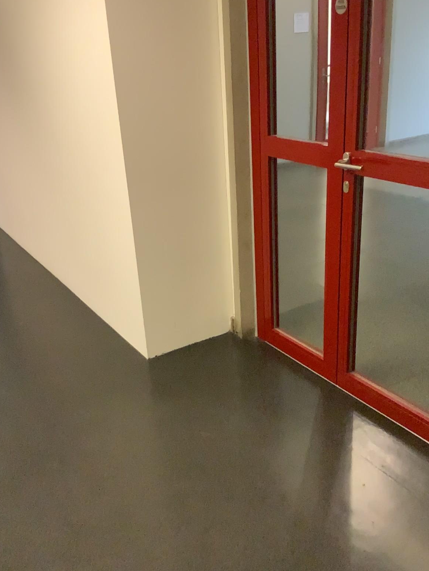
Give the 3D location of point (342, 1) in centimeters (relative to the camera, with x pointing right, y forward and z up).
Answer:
(47, 218, 105)

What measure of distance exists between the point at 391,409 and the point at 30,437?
5.04ft

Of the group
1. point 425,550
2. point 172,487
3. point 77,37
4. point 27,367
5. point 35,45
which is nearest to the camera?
point 425,550

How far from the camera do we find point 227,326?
10.7 feet

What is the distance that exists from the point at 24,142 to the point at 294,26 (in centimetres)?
209

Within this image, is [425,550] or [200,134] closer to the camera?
[425,550]

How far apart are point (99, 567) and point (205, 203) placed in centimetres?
176

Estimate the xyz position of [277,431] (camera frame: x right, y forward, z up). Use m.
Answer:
(0.27, 2.46, -0.61)

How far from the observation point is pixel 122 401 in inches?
108

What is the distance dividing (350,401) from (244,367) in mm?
574

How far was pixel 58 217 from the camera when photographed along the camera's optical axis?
385 centimetres

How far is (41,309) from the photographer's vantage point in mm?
3795

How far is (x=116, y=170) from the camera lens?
2.76 m

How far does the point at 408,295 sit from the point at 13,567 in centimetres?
270

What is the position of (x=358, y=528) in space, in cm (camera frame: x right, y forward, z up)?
(48, 195, -81)

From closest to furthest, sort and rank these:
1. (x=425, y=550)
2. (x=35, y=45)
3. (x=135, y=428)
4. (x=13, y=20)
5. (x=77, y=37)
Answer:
(x=425, y=550) < (x=135, y=428) < (x=77, y=37) < (x=35, y=45) < (x=13, y=20)

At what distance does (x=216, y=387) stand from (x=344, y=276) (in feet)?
2.68

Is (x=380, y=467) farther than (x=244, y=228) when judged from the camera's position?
No

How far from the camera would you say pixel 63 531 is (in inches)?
79.1

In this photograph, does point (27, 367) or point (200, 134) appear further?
point (27, 367)

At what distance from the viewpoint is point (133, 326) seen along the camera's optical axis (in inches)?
123

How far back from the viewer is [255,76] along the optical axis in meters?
2.69

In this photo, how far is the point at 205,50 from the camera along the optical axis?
2751 mm
